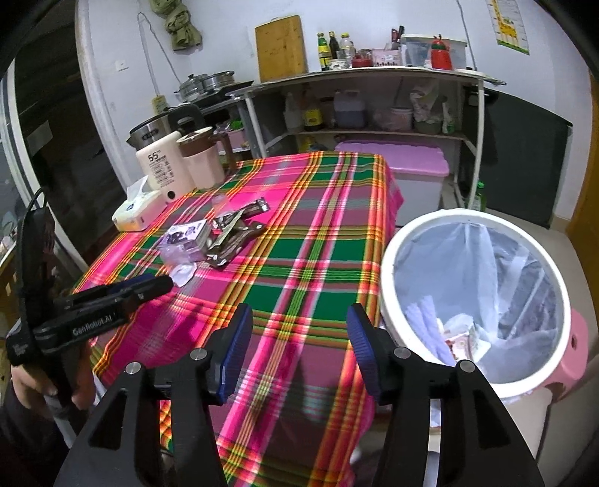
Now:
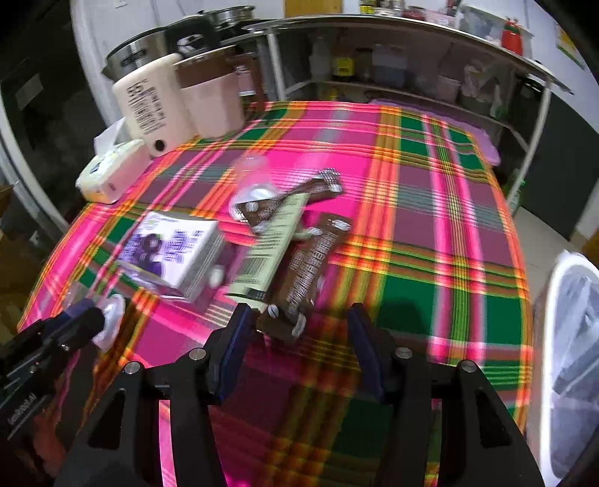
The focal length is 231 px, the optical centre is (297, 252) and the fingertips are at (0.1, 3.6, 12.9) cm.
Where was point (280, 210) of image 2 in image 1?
[233, 219]
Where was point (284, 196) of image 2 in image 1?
[236, 213]
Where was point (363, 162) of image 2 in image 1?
[286, 192]
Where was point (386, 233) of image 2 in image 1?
[283, 223]
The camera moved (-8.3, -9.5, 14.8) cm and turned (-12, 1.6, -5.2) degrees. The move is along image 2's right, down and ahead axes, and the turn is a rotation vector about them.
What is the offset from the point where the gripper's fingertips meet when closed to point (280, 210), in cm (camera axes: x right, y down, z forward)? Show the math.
Same point in image 1: (233, 219)
Lens distortion: too large to triangulate
Estimated depth ~ 15.7 cm
Right of the camera = (x - centre x) * depth / focal length = (280 - 297) * 15.7 / 231 = -1.2 cm
Down from the camera = (y - centre y) * depth / focal length = (210 - 252) * 15.7 / 231 = -2.9 cm
From the fingertips = (right, down, depth) - fingertips = (-1.2, -2.9, 15.7) - (0.1, 3.6, 12.9) = (-1.3, -6.5, 2.8) cm
Between the fingers? no
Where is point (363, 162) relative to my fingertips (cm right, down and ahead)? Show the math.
Same point in image 1: (286, 192)
Lens distortion: too large to triangulate
Estimated depth ~ 21.0 cm
Right of the camera ~ 6.5 cm
Down from the camera ~ -8.9 cm
From the fingertips = (right, down, depth) - fingertips = (6.5, -8.9, 21.0) - (0.1, 3.6, 12.9) = (6.4, -12.5, 8.1) cm
Between the fingers? no
